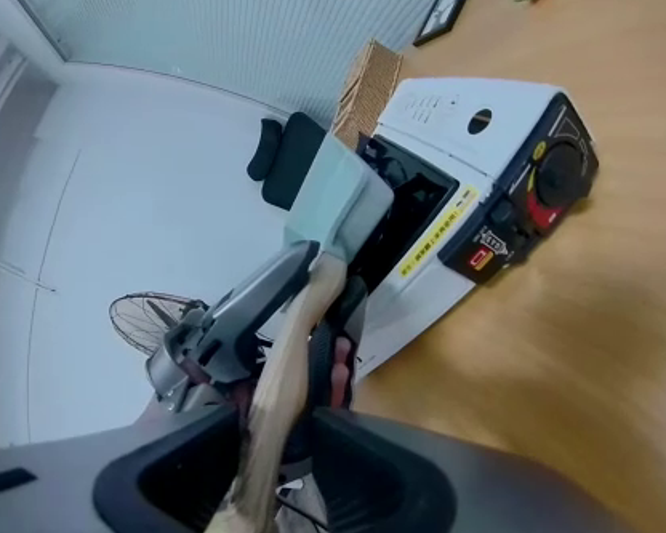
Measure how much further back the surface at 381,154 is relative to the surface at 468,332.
94 mm

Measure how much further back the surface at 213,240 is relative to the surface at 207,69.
361 mm

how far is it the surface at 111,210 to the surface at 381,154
1455 mm

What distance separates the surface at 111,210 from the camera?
982 mm

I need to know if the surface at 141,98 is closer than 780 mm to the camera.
no

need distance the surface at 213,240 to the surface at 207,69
879 mm

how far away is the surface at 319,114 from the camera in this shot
1089 mm

